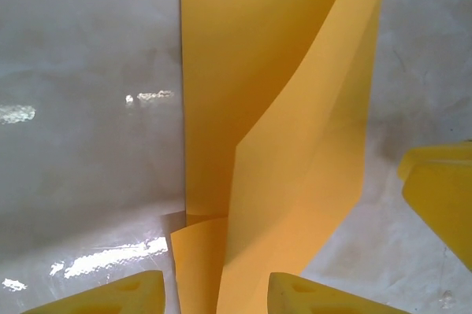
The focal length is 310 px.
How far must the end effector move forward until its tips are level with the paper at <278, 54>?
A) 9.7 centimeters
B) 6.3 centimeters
B
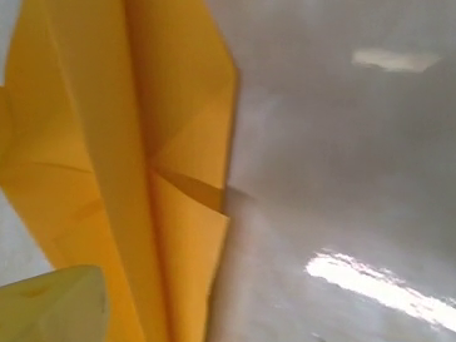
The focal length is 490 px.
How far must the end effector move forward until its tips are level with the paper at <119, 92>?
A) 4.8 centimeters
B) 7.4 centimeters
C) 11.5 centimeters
B
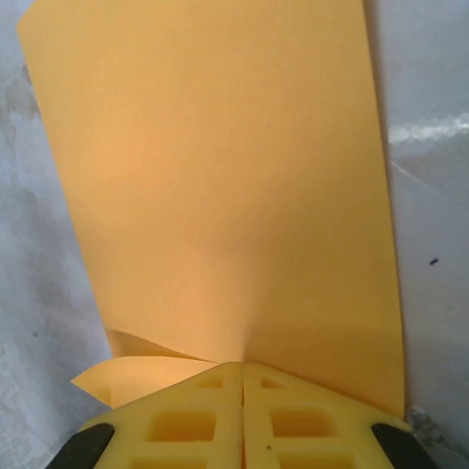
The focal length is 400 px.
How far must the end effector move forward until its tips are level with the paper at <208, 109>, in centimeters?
1.5 centimeters.
